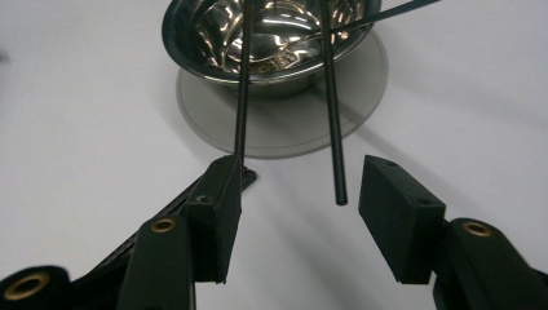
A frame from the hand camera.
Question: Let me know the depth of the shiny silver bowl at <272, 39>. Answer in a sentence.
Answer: The distance between the camera and the shiny silver bowl at <272, 39> comes out to 22.1 cm.

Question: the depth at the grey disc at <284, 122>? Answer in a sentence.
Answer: The grey disc at <284, 122> has a depth from the camera of 18.8 cm.

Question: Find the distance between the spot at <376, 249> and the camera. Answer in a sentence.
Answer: The distance between the camera and the spot at <376, 249> comes out to 14.6 cm.

